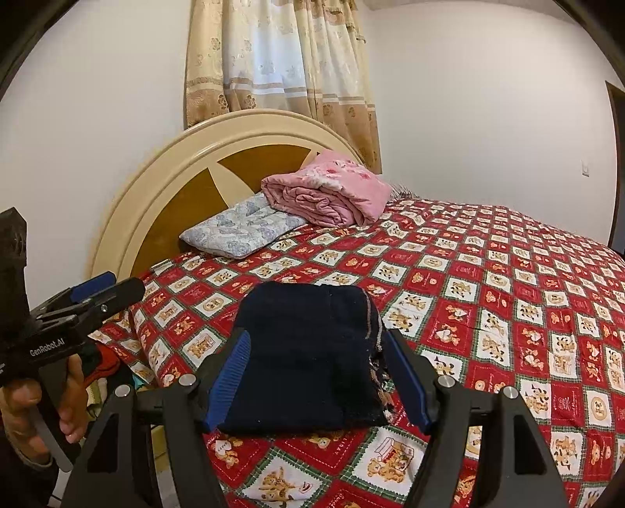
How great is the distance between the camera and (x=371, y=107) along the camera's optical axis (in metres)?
1.545

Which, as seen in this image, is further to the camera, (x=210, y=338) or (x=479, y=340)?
(x=210, y=338)

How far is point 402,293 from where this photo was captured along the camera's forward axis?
51.9cm

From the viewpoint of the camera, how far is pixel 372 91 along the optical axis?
5.426 ft

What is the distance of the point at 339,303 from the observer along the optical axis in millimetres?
402

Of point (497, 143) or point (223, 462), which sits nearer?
point (223, 462)

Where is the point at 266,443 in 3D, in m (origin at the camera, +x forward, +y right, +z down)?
(0.242, -0.062, 0.222)

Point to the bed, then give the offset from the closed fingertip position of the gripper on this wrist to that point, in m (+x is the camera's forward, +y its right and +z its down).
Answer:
[508,274], offset (0.387, 0.546, -0.022)

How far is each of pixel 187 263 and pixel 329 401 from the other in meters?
0.706

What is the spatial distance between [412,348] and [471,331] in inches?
5.11

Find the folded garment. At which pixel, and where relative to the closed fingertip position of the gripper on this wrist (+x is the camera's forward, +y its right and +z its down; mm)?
(309, 352), offset (180, -8, 75)

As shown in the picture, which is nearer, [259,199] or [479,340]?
[479,340]

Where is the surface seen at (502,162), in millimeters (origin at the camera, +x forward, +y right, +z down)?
(1398, 1564, -886)

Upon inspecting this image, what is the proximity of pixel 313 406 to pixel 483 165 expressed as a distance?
2.147 meters

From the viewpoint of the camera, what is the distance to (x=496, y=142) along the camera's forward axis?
1356 millimetres

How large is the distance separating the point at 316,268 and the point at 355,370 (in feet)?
1.412

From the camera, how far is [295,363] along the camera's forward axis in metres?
0.298

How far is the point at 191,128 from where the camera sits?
0.725m

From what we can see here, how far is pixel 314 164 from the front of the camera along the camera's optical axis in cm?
110.2
